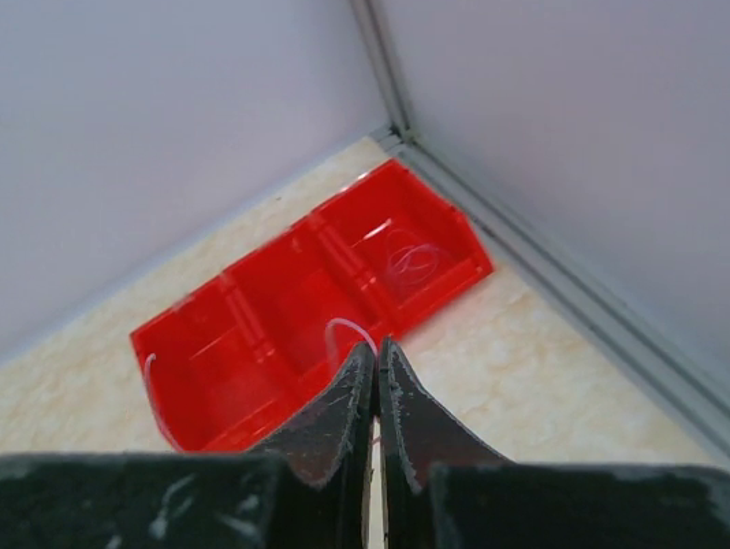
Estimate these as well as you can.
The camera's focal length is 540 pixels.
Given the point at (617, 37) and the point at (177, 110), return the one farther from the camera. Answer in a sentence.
I think the point at (177, 110).
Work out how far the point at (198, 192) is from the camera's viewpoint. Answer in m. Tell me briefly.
About 0.762 meters.
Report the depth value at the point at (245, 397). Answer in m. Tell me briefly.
Around 0.595 meters.
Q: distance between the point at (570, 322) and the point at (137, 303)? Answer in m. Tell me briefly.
approx 0.565 meters
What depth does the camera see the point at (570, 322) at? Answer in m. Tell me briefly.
Maybe 0.526 meters.
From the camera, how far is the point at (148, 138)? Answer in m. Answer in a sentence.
It's 0.687 meters away.
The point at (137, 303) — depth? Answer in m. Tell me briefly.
Looks like 0.750 meters.
